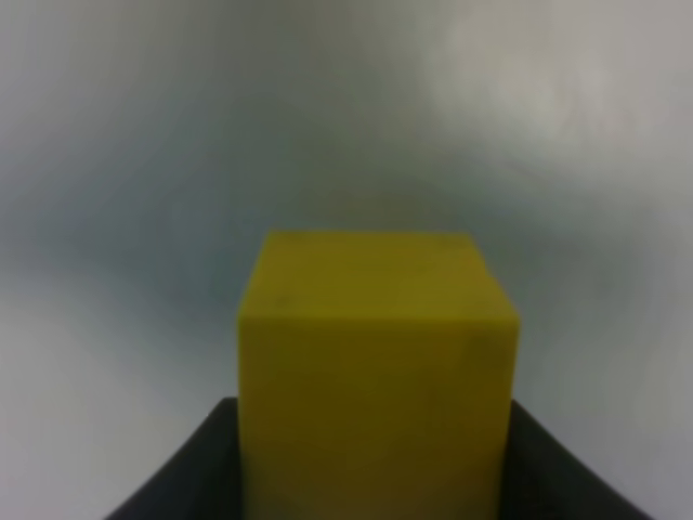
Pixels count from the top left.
- the yellow block at 377,368 depth: 96 mm
- the spot at pixel 382,339 depth value: 95 mm
- farther of the spot at pixel 497,57 and the spot at pixel 368,345: the spot at pixel 497,57
- front-most of the spot at pixel 13,77, the spot at pixel 498,436: the spot at pixel 498,436
- closest to lens, the spot at pixel 234,336 or the spot at pixel 356,346: the spot at pixel 356,346
